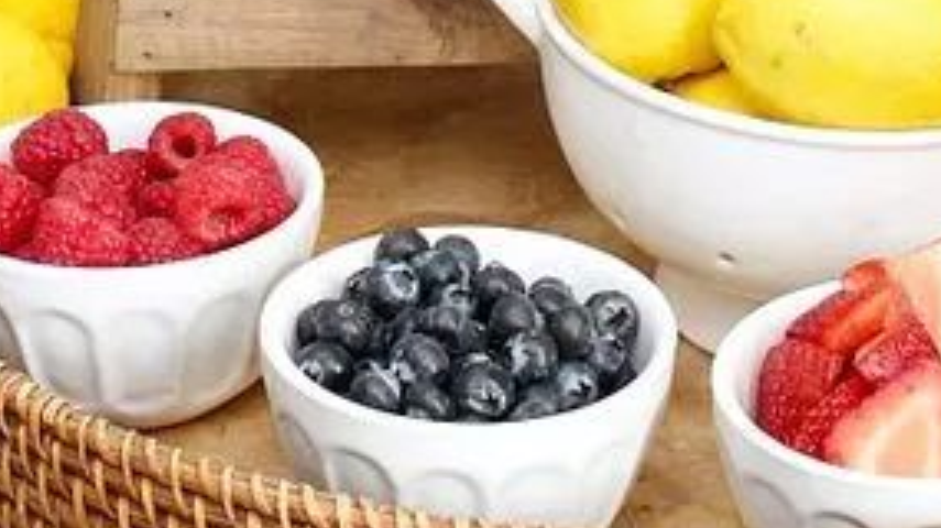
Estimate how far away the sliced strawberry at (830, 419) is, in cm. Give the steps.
Edges: (856, 373), (801, 454)
Physical size ≈ 2.5 cm
Size in the image = √((856 − 801)² + (454 − 373)²) = 98 px
Focal length ≈ 5680 px
Depth = focal length × physical size ÷ size in the image = 5680 × 2.5 ÷ 98 = 144.9 cm
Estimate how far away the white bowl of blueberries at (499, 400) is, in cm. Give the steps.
Edges: (262, 377), (673, 377)
Physical size ≈ 10.6 cm
Size in the image = 673 − 262 = 411 px
Depth = focal length × physical size ÷ size in the image = 5680 × 10.6 ÷ 411 = 146.5 cm
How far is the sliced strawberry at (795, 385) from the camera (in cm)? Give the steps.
Edges: (803, 333), (778, 442)
Physical size ≈ 2.9 cm
Size in the image = √((803 − 778)² + (442 − 333)²) = 112 px
Depth = focal length × physical size ÷ size in the image = 5680 × 2.9 ÷ 112 = 147.1 cm
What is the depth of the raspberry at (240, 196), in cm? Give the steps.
Edges: (171, 219), (283, 172)
Physical size ≈ 3.3 cm
Size in the image = √((283 − 171)² + (219 − 172)²) = 121 px
Depth = focal length × physical size ÷ size in the image = 5680 × 3.3 ÷ 121 = 154.9 cm
